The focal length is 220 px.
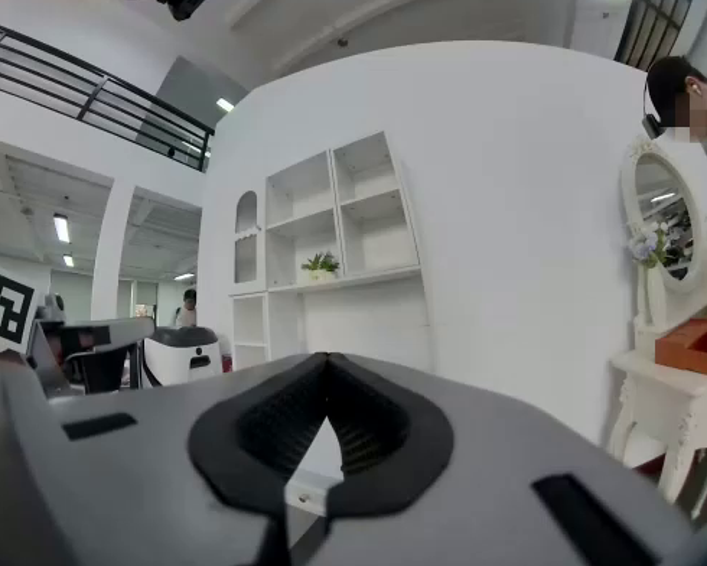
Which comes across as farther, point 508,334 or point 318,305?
point 318,305

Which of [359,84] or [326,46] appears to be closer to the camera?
[359,84]

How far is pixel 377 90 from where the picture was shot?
43.04 inches

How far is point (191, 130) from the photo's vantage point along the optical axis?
83.30 inches

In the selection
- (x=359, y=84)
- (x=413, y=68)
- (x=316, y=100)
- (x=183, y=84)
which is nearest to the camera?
(x=413, y=68)

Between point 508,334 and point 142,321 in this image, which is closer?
point 142,321

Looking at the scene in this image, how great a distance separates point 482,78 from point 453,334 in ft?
4.470

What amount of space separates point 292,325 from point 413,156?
1.083m

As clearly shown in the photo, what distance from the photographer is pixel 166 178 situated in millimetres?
1640

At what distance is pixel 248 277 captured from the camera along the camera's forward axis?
1.031 metres

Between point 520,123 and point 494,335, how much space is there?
994mm

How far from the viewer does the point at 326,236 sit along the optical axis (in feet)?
3.775

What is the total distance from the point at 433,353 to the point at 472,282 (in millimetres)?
343

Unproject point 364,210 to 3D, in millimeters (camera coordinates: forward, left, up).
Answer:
(937, -52, 324)

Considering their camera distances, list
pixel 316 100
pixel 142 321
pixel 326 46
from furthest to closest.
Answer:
pixel 326 46, pixel 316 100, pixel 142 321

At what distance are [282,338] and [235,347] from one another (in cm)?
28.0

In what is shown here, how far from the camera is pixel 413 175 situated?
0.995 metres

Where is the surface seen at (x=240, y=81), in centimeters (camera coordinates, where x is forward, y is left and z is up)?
(241.1, 185.1, 332.1)

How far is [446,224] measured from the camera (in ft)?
3.040

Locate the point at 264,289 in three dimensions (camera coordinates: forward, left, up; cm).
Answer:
(97.9, 41.5, -3.8)

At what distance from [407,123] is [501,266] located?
886 mm

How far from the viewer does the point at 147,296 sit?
4703 mm

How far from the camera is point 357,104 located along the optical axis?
1156mm
